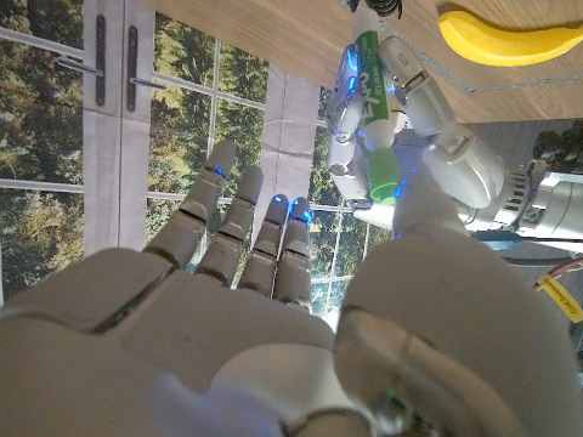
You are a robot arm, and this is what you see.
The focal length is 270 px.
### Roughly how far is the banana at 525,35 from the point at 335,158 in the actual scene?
34.2 centimeters

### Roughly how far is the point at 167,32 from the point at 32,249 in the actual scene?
41.2 centimeters

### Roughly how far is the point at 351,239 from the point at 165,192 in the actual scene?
55.4 centimeters

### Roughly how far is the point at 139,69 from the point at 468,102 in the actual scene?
66.0 centimeters

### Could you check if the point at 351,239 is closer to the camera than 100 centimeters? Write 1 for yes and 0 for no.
1

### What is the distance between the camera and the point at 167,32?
47.5 centimeters

